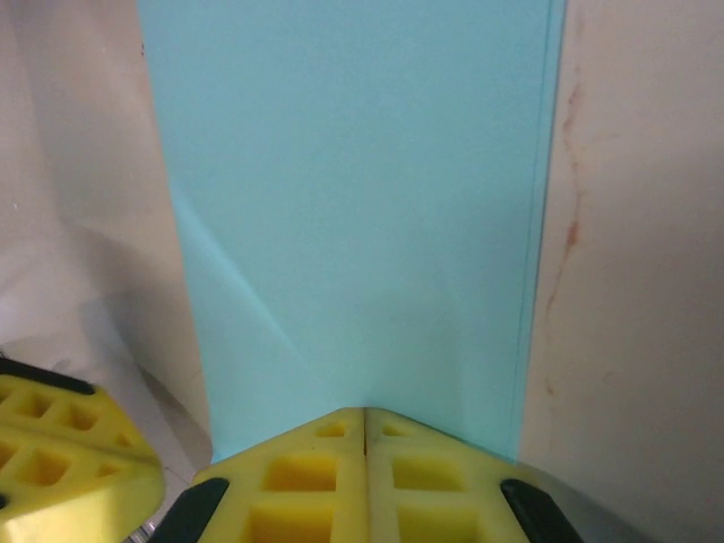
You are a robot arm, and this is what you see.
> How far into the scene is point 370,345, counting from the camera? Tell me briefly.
Looks like 3.5 inches.
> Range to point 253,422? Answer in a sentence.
That's 5.0 inches.
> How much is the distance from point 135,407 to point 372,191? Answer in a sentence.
It's about 7.0 inches.
